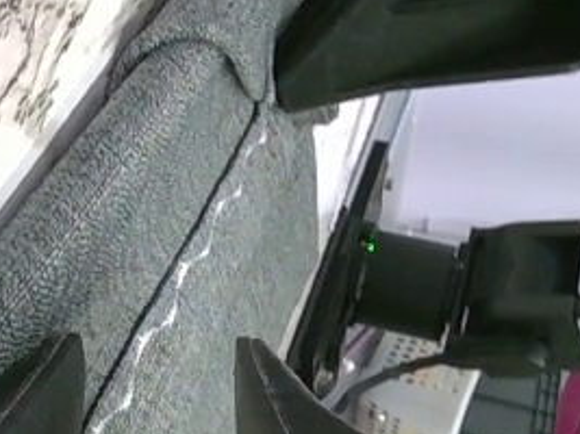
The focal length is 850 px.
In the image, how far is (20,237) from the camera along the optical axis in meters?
0.125

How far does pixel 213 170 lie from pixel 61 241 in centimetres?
6.8

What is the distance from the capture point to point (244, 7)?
18.4 cm

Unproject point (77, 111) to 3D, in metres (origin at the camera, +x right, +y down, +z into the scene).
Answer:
(-0.036, -0.018, 0.141)

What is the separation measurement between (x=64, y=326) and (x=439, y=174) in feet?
2.406

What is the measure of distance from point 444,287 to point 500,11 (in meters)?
0.315

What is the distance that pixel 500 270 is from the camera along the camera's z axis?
0.507 meters

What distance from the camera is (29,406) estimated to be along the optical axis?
107mm

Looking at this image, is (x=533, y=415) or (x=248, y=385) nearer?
(x=248, y=385)

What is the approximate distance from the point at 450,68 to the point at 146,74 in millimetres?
100

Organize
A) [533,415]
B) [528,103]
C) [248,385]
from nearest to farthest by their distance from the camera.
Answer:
[248,385] < [528,103] < [533,415]

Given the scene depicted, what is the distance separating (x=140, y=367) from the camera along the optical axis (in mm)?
176

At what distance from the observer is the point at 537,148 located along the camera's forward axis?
807mm

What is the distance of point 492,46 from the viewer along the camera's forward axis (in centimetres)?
23.0

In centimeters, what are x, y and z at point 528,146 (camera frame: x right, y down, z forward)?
(21.4, -6.3, 80.9)

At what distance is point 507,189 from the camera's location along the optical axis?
84.6 cm

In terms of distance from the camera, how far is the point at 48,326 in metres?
0.133

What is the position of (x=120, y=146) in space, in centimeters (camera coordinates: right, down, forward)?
(-3.0, -1.2, 14.7)

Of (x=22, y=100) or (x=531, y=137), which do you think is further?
(x=531, y=137)

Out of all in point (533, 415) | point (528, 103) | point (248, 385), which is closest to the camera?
point (248, 385)

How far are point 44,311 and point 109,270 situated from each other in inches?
0.92

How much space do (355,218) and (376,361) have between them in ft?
0.443

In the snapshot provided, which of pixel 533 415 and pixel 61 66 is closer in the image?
pixel 61 66
